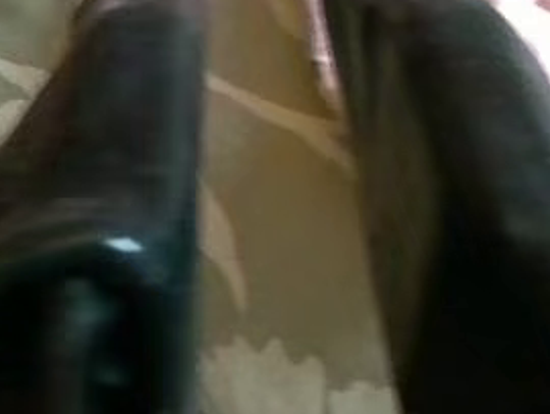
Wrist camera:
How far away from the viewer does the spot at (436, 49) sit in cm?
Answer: 7.7 centimeters.
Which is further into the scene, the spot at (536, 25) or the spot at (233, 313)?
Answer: The spot at (233, 313).
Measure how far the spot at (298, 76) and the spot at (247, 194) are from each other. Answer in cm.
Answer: 2.9 centimeters.
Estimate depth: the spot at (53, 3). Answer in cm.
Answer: 18.8 centimeters.
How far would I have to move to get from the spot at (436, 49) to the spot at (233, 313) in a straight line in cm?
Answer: 12.2 centimeters.
